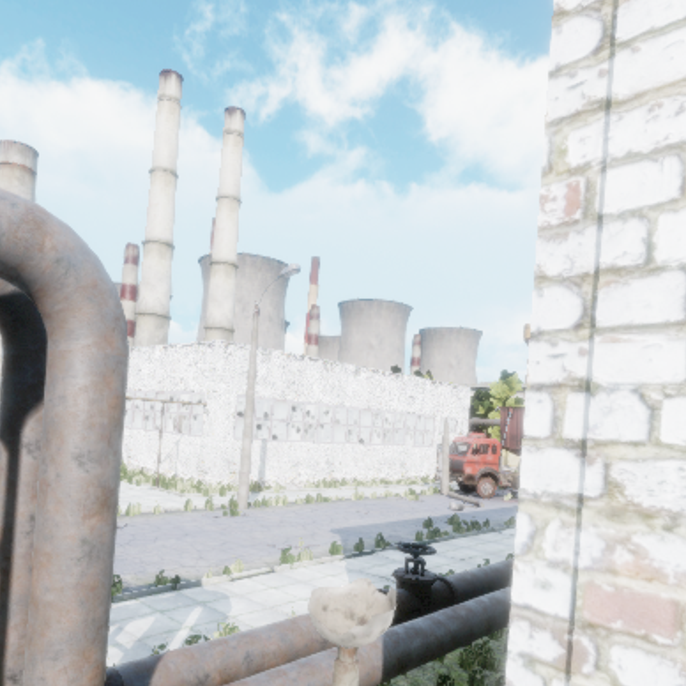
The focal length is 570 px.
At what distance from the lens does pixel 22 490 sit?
4553mm

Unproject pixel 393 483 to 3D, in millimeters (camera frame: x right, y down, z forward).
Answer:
(3372, 9790, 37825)

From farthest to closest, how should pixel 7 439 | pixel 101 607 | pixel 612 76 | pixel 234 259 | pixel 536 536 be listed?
1. pixel 234 259
2. pixel 7 439
3. pixel 101 607
4. pixel 612 76
5. pixel 536 536

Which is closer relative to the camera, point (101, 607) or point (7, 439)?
point (101, 607)

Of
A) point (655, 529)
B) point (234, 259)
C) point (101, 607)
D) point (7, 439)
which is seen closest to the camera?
point (655, 529)

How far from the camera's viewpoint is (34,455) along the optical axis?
15.2ft

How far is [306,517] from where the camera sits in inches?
897

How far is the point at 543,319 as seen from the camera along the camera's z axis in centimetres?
282

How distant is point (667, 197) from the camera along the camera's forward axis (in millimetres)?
2572

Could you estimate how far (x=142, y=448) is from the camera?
34.0m

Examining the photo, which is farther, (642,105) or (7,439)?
(7,439)

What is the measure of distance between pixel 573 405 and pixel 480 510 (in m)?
28.7

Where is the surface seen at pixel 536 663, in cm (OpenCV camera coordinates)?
(91, 152, 252)

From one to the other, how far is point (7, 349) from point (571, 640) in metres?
4.73

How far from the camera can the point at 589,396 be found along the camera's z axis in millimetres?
2611

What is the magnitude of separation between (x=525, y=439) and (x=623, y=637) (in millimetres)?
944

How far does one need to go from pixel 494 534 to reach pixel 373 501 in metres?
8.61

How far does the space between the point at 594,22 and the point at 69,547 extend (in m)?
4.40

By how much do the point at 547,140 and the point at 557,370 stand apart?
3.71ft

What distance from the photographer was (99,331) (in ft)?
13.5

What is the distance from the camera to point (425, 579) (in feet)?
29.4

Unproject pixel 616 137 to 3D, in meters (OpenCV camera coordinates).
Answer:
(1.21, -0.89, 2.76)

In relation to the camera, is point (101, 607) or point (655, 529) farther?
point (101, 607)
